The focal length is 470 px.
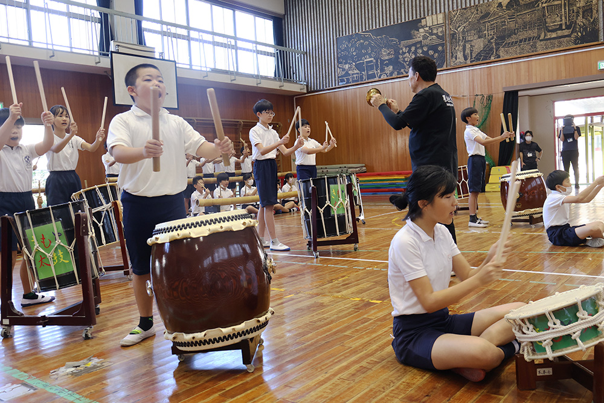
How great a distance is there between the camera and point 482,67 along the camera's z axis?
12.0m

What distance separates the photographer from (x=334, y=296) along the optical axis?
3373mm

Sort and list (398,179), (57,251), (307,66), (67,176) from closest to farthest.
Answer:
(57,251) → (67,176) → (398,179) → (307,66)

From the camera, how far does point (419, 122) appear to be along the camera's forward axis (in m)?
3.38

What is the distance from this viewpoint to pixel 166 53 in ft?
38.3

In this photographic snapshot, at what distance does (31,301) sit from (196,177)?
468 centimetres

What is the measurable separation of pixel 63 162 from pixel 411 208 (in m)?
3.93

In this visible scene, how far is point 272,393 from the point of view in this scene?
76.2 inches

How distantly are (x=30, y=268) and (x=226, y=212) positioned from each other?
169 cm

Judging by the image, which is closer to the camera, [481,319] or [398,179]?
[481,319]

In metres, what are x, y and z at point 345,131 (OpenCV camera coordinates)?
(1.37, -2.20, 14.73)

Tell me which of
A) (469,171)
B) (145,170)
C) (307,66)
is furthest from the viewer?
(307,66)

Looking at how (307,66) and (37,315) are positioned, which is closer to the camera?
(37,315)

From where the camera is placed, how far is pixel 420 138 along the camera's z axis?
346 cm

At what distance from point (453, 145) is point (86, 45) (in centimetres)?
943

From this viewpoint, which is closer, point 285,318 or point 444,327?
point 444,327

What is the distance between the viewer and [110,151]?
246 cm

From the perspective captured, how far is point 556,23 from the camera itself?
10.8 meters

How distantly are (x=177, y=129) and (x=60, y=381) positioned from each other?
141 centimetres

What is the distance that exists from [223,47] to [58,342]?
453 inches

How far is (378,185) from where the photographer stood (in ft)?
41.1

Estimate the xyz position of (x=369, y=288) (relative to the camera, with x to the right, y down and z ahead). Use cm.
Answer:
(51, 65, 352)

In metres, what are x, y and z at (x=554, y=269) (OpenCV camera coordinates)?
(1.98, 0.53, 3.68)
